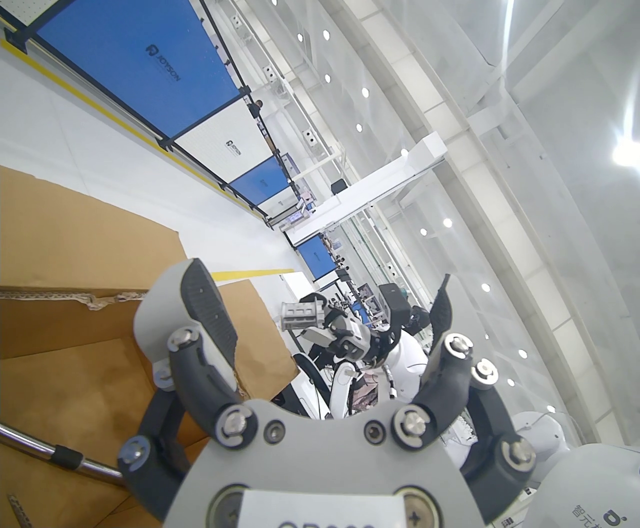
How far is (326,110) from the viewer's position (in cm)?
897.7

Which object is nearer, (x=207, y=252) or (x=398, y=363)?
(x=398, y=363)

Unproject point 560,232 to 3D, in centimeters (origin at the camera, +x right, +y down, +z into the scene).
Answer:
(729.5, -97.9, 704.1)

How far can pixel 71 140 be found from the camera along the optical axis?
1.338 meters

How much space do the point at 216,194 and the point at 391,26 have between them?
24.307 ft

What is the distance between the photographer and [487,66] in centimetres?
571.5

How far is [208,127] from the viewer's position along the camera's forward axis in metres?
2.753

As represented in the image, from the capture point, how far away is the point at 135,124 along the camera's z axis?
2.224 meters

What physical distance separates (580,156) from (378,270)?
684.5cm

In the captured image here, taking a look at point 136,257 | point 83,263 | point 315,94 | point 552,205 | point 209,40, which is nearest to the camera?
point 83,263

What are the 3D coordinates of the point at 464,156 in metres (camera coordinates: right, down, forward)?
(4.118, -3.232, 7.035)

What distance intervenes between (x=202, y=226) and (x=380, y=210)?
822.6cm

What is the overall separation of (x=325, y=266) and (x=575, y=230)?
25.134ft

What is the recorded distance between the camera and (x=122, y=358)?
1.238 ft

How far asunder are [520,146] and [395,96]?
4020 millimetres

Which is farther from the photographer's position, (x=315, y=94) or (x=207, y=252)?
(x=315, y=94)

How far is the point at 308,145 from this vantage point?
8.034m

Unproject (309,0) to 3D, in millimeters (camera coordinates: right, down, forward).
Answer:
(-596, -8740, 7343)

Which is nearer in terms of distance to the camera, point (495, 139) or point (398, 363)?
point (398, 363)

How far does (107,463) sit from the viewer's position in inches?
11.03

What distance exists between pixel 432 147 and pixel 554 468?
794.3 cm

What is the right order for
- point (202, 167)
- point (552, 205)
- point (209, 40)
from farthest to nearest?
point (552, 205) > point (202, 167) > point (209, 40)

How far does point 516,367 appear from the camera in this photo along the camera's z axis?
8.361 metres
